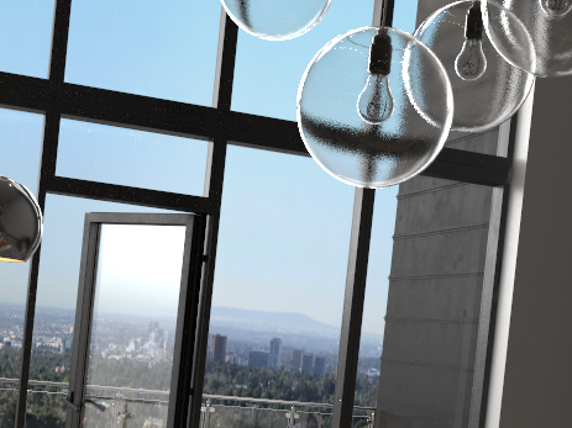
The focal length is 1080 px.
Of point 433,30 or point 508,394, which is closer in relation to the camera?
point 433,30

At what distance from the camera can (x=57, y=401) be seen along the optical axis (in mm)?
9955

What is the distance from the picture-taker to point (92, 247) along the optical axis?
20.4 feet

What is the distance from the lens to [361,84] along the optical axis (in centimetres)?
157

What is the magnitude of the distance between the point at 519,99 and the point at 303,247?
13.1 ft

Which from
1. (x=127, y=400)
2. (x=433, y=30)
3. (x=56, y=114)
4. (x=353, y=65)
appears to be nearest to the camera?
(x=353, y=65)

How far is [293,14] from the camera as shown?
2181mm

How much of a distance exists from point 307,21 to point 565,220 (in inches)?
168

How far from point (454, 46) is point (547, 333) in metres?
4.40

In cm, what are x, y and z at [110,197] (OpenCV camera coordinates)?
(-88, -7, 554)

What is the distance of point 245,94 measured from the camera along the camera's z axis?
5.92m

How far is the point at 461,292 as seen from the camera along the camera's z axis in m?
6.23

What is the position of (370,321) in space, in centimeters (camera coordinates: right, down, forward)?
(47, 60, 604)

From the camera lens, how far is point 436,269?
6190 mm

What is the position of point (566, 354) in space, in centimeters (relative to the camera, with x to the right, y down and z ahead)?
(160, 80, 611)

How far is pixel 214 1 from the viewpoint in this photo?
591 cm

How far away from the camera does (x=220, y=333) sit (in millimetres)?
5770

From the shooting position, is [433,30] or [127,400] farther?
[127,400]

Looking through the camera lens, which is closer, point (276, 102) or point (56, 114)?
point (56, 114)

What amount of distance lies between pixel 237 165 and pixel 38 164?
40.8 inches

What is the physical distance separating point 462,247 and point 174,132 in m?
1.79

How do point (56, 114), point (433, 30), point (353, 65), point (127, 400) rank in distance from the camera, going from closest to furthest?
point (353, 65) → point (433, 30) → point (56, 114) → point (127, 400)

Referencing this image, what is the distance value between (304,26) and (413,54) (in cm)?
66
